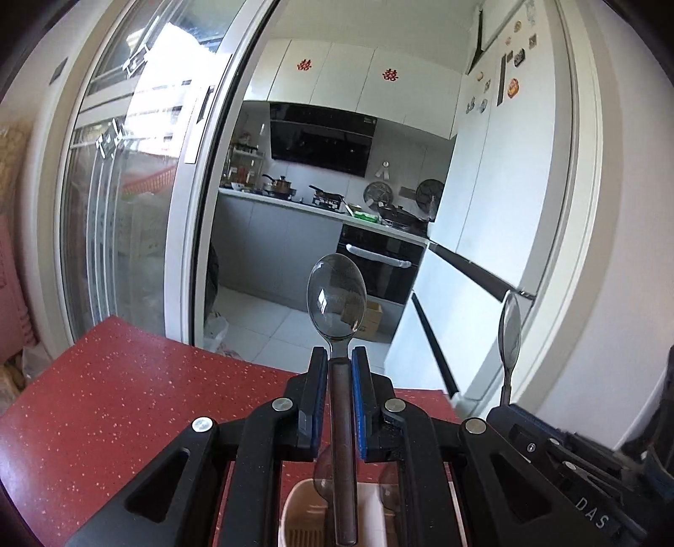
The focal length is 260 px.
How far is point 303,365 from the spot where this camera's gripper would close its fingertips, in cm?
132.8

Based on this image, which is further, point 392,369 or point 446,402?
point 392,369

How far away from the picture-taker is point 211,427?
6.3 centimetres

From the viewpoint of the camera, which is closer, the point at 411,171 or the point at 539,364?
the point at 539,364

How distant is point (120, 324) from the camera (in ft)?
1.302

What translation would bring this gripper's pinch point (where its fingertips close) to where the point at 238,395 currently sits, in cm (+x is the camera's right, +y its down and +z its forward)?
(-16.0, 13.6, 23.3)

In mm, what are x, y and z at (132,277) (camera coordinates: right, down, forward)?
(-547, -28, 522)

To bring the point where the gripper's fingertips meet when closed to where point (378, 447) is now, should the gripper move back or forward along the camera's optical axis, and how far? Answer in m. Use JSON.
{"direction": "back", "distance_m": 0.065}

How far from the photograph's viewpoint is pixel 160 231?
450 mm

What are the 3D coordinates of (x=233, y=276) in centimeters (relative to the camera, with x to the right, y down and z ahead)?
(-85.1, -9.3, 195.5)

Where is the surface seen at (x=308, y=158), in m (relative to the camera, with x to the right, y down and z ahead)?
(-0.283, -1.137, 2.082)

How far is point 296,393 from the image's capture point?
3.45 inches

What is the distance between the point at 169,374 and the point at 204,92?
1.605 ft

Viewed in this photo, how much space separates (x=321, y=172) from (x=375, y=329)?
1416 millimetres

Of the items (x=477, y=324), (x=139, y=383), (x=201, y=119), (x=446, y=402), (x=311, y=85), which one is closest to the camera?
(x=139, y=383)

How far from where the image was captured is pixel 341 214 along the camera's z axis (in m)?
1.750

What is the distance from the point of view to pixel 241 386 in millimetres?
385

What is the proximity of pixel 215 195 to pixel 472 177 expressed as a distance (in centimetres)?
84.5

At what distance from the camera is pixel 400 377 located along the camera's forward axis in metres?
1.078

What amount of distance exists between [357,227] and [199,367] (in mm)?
1517

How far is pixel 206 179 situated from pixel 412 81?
1947 mm

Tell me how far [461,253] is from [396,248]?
1001 mm

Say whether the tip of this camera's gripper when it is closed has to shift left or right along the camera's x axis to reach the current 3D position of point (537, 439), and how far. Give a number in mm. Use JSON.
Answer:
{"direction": "right", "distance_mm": 103}

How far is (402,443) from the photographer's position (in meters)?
0.063

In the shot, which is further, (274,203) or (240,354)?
(274,203)

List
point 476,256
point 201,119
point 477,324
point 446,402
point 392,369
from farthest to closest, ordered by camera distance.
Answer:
point 392,369 → point 476,256 → point 477,324 → point 446,402 → point 201,119

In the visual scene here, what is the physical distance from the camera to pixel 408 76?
4.819 feet
